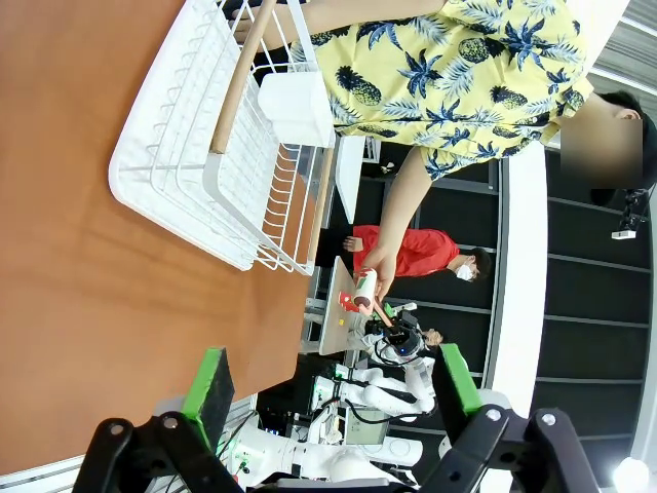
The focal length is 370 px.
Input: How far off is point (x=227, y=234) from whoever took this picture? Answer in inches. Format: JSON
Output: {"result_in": 24.9}
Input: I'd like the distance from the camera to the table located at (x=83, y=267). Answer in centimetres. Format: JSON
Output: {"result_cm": 31.6}
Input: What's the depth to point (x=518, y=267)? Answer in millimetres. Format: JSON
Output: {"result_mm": 3448}
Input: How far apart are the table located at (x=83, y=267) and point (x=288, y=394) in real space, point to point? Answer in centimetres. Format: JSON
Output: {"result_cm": 199.2}
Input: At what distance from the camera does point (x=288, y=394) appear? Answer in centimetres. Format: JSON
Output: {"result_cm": 212.0}
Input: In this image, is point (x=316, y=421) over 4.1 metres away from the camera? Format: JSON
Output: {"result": false}
